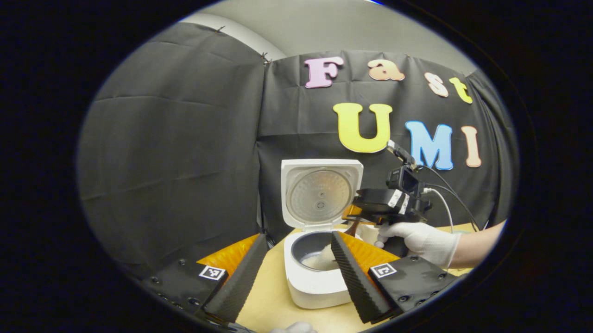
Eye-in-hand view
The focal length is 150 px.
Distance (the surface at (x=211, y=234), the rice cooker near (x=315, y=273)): 64.9 centimetres
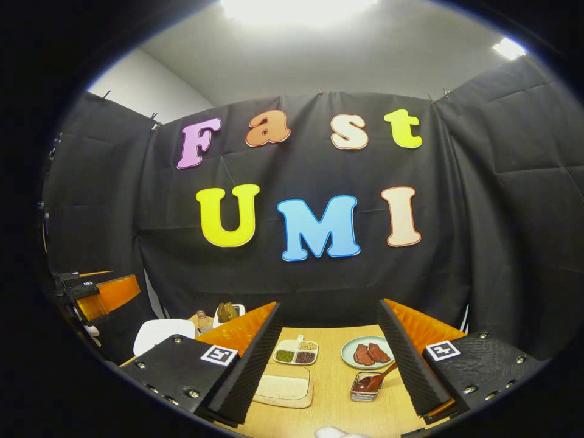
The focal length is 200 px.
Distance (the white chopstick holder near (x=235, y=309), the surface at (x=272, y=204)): 52.6 centimetres
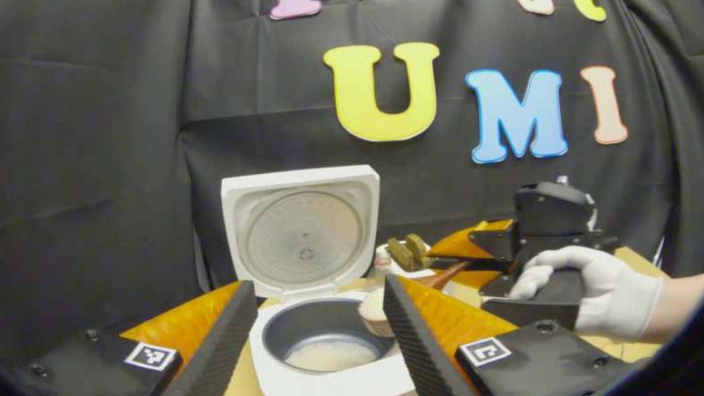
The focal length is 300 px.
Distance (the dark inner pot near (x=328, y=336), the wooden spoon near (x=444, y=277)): 39.2 centimetres
